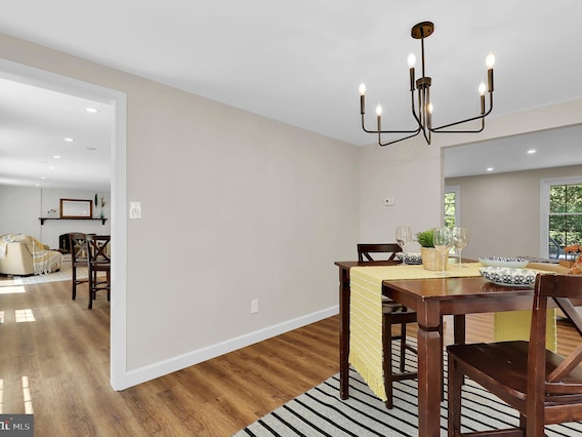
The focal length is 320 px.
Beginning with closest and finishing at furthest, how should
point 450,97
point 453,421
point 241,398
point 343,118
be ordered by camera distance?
point 453,421 < point 241,398 < point 450,97 < point 343,118

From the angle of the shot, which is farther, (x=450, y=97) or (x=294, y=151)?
(x=294, y=151)

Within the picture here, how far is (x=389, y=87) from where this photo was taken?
2.61 meters

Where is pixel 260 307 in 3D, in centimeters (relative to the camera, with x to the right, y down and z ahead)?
(-31, 90, 322)

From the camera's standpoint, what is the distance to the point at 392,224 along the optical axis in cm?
413

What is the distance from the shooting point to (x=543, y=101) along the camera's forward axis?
9.52 ft

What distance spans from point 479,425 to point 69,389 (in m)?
2.67

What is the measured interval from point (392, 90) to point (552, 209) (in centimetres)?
622

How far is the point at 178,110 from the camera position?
2.59 m

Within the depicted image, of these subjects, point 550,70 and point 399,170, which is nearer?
point 550,70

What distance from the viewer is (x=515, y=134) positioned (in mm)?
3228

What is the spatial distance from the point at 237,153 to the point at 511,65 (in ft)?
7.39

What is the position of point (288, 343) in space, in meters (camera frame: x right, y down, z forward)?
(-0.02, 1.23, 3.12)

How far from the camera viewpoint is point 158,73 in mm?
2326

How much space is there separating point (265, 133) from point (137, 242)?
5.44 ft

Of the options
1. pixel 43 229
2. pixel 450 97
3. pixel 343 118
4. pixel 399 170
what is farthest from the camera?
pixel 43 229

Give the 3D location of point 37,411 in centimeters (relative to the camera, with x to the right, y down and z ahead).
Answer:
(-157, 119, 196)

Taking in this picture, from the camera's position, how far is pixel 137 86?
235cm

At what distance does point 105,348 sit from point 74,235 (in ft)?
8.58

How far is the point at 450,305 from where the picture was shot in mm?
1248

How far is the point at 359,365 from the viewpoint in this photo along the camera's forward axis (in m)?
1.82

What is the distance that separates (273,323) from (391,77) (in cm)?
256

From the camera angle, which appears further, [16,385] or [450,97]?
[450,97]
